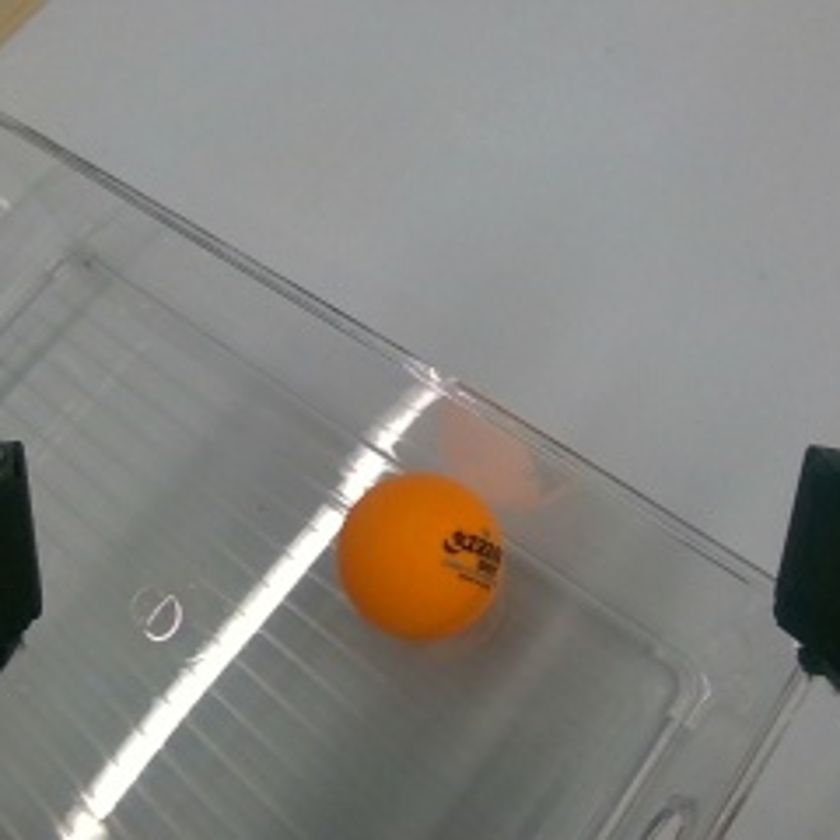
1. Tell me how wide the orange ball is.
3.8 cm
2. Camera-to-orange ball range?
16.9 cm
